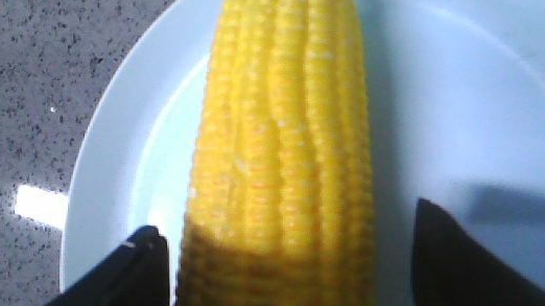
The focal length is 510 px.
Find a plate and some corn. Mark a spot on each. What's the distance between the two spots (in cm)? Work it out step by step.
Plate: at (493, 83), depth ≈ 13.6 cm
Corn: at (276, 303), depth ≈ 10.8 cm
Difference across the image ≈ 7.4 cm
Depth difference = 13.6 - 10.8 = 2.8 cm
Total distance = √(difference across the image² + depth difference²) = √(7.4² + 2.8²) = 7.9 cm
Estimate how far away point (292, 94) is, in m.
0.12
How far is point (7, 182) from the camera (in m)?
0.24
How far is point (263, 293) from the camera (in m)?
0.11
